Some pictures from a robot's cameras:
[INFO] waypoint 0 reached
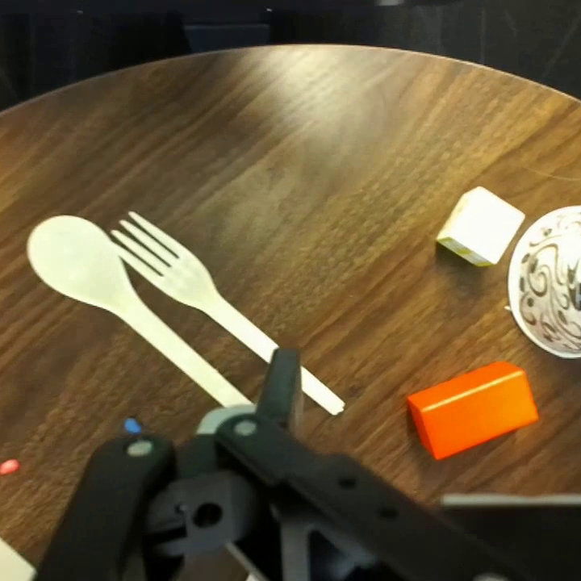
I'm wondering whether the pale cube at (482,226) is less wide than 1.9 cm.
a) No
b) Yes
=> a) No
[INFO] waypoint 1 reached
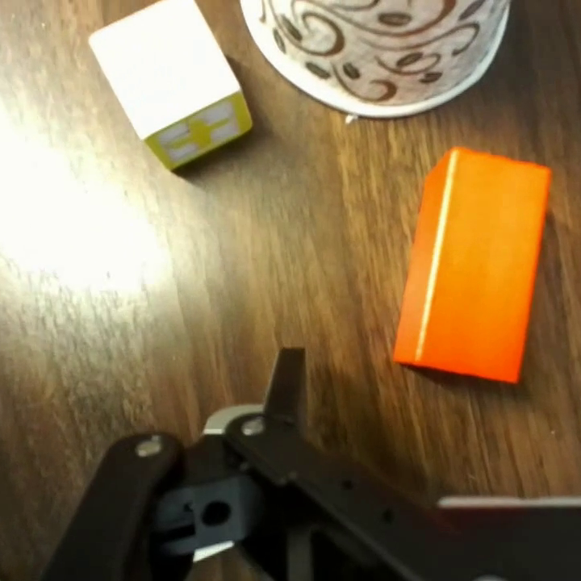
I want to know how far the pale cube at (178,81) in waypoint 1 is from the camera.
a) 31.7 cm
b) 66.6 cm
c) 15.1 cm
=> c) 15.1 cm
